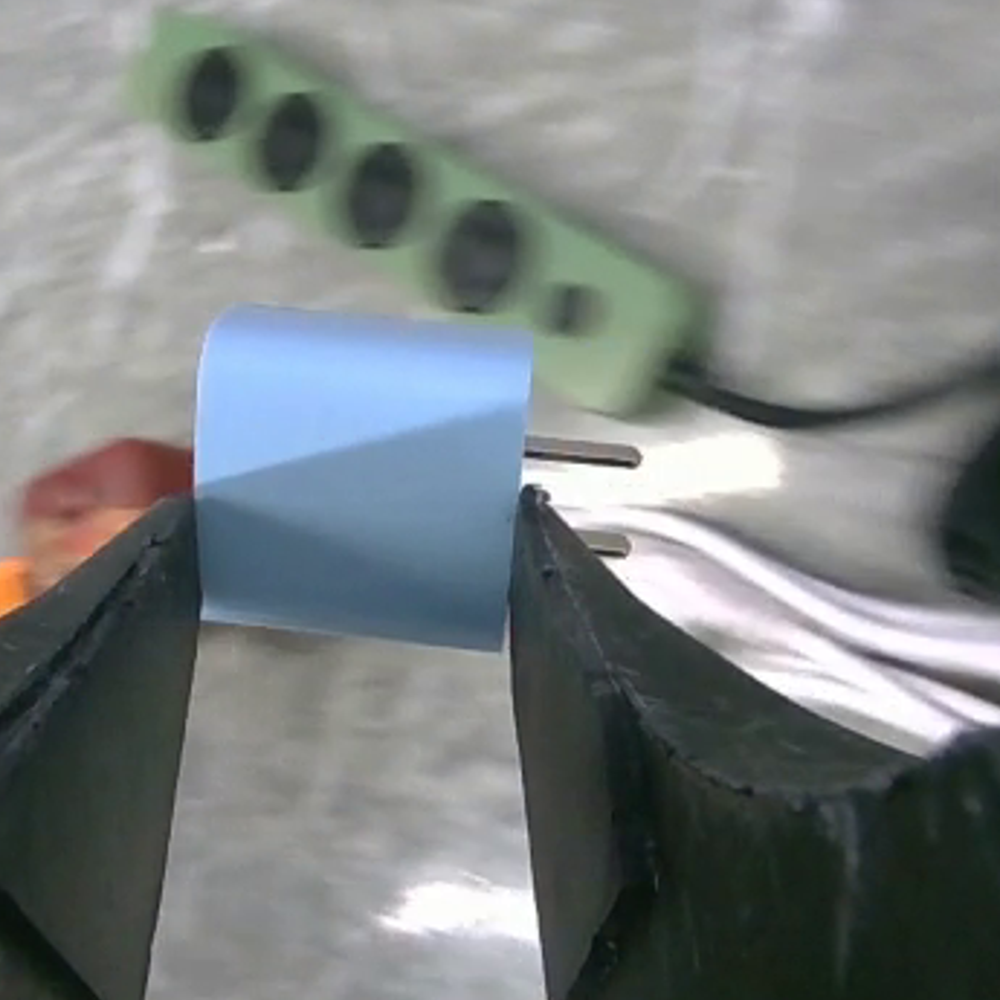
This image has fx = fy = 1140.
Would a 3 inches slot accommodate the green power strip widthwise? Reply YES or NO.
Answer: YES
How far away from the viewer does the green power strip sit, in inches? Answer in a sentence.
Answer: It's roughly 14.3 inches from the lens.
